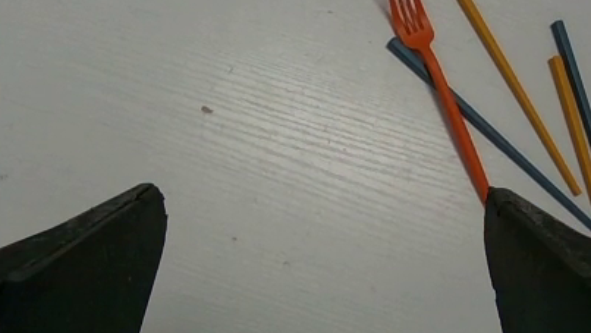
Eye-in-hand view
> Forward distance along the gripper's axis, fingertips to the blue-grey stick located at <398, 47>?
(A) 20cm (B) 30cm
A
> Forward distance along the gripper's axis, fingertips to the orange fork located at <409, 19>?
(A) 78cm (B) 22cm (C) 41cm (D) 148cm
B
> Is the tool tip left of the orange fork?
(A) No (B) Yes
B
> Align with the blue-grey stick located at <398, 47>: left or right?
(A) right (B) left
A
